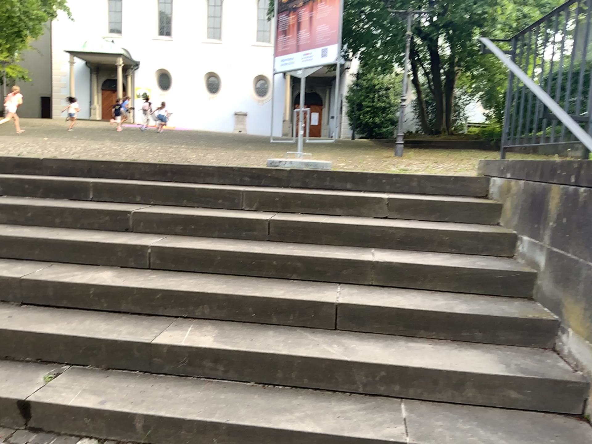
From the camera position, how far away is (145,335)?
7.48 feet

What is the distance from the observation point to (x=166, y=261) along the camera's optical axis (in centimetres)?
288

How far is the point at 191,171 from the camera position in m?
3.85

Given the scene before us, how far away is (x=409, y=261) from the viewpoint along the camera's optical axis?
2791 millimetres

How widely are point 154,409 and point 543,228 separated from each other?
213 cm

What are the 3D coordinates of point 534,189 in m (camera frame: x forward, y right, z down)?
(2.80, 1.38, -0.18)

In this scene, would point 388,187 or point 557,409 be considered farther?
point 388,187

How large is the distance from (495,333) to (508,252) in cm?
74

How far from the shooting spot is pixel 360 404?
199 cm

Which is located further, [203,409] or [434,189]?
[434,189]

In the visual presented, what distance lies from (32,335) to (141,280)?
582 mm

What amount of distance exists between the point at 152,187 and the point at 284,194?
98 centimetres

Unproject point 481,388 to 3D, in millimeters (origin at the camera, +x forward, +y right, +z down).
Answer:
(2047, 787, 690)

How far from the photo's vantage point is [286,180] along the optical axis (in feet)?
12.1

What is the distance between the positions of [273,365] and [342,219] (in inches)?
52.2

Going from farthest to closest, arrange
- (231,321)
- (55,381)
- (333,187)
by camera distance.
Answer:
1. (333,187)
2. (231,321)
3. (55,381)

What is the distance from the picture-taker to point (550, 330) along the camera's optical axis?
2250mm

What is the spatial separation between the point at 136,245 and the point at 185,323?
75 cm

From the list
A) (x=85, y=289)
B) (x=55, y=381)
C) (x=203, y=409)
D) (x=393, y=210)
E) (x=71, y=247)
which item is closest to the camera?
(x=203, y=409)

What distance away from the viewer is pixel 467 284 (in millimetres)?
2594

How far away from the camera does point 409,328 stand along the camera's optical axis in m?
2.32

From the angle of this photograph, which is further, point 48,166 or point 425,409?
point 48,166

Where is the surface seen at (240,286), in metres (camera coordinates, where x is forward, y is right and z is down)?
(2.67, -0.27, 0.35)
